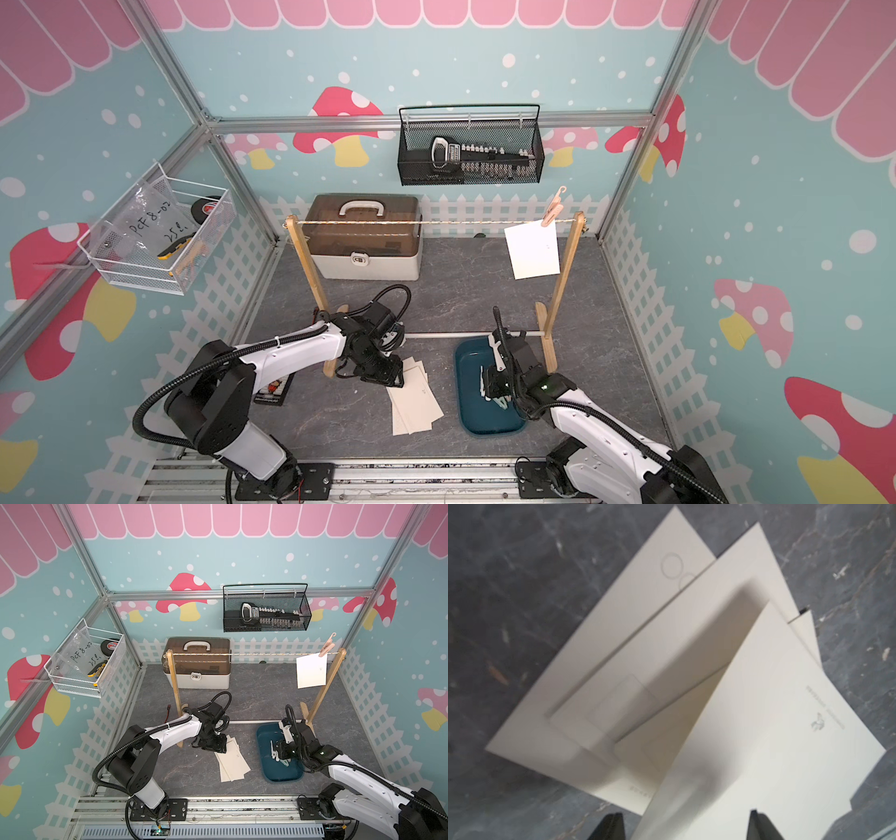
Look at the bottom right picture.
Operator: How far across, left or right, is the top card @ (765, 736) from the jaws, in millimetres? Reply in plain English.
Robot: The side-to-side move that centers the gripper on the top card @ (765, 736) is 35 mm right.
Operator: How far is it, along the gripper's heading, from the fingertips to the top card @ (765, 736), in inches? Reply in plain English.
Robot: The top card @ (765, 736) lies ahead of the gripper tips, along the gripper axis, by 1.2 in.
